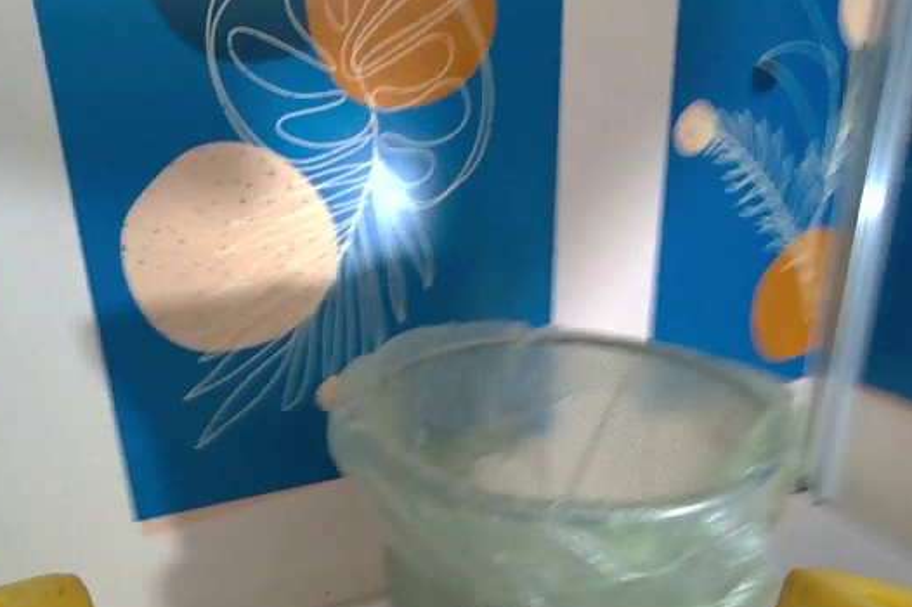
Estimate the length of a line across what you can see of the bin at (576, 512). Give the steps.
True span ≈ 20.6 cm
Opposite edges: (387, 547), (770, 547)
Span in the image = 770 − 387 = 383 px
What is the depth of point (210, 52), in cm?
50.2
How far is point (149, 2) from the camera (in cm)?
47.9
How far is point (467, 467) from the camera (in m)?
0.553
